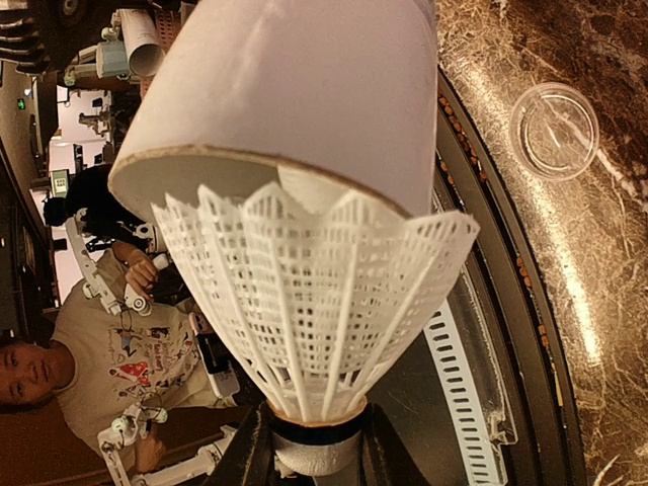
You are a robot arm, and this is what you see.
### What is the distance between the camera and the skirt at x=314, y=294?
About 5.6 centimeters

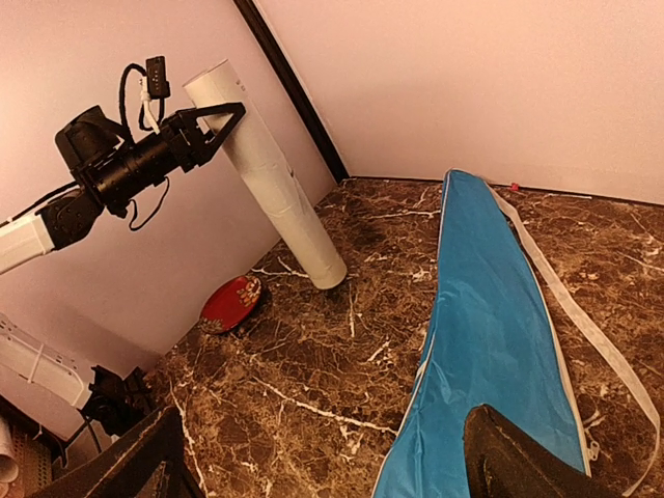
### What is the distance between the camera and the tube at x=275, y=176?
About 48.3 centimeters

